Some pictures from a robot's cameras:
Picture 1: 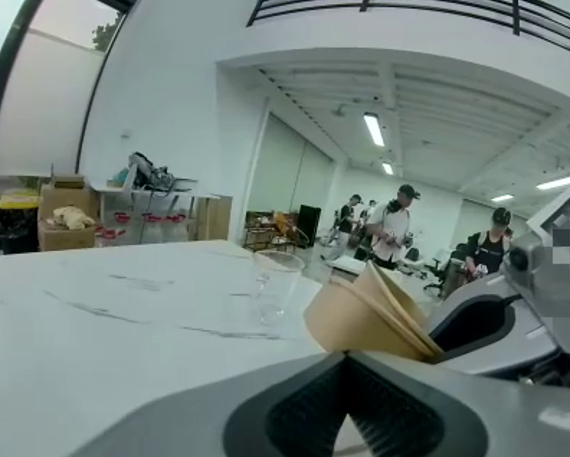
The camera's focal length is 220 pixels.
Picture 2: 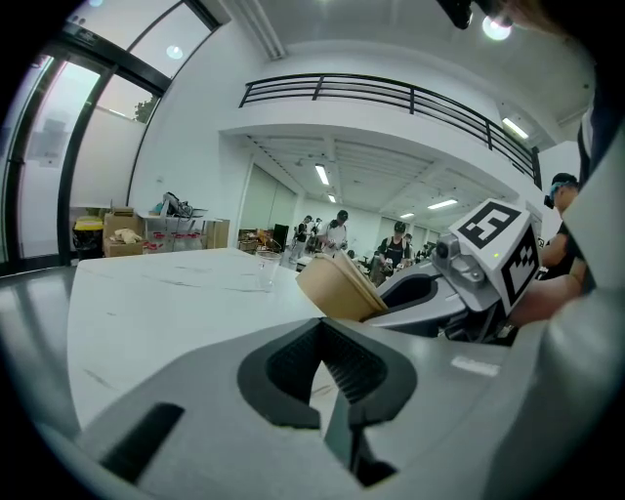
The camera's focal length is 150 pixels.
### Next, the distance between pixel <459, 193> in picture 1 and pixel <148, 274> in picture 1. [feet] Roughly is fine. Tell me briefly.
Somewhere around 18 ft.

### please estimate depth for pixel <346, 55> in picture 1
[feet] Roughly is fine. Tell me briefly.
That's 6 ft.

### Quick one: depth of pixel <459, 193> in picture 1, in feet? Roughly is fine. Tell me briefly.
The depth is 13 ft.

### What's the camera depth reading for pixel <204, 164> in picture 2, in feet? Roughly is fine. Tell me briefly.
7 ft.

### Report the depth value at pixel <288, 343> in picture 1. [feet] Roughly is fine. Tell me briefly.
Pixel <288, 343> in picture 1 sits about 1 ft away.

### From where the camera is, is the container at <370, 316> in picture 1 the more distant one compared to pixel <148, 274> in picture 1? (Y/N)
N

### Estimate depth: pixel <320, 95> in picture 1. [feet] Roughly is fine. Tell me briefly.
Pixel <320, 95> in picture 1 sits about 11 ft away.

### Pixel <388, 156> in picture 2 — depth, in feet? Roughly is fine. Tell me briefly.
Looks like 8 ft.

